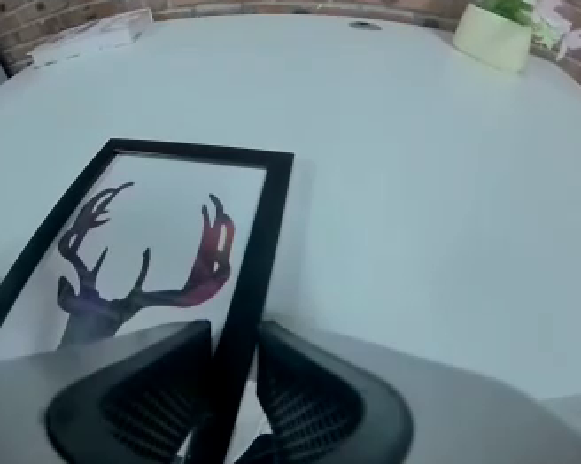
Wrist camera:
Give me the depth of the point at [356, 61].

30.7 cm.

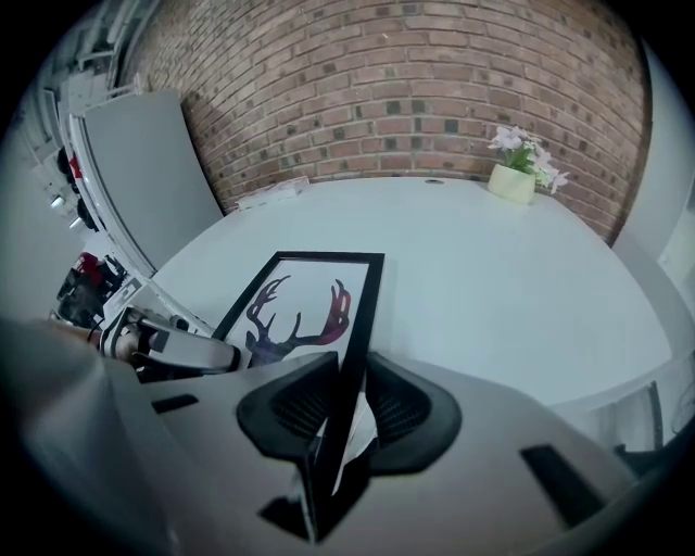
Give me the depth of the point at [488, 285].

14.7 cm.

